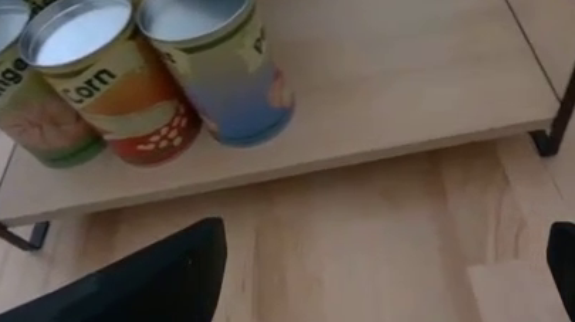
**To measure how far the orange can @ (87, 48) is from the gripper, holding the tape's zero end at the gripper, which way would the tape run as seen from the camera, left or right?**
Left.

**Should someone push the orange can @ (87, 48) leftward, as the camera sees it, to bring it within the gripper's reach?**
No.

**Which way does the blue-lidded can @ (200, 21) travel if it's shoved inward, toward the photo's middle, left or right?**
Right.

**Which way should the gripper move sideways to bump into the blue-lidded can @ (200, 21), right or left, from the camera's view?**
Left.

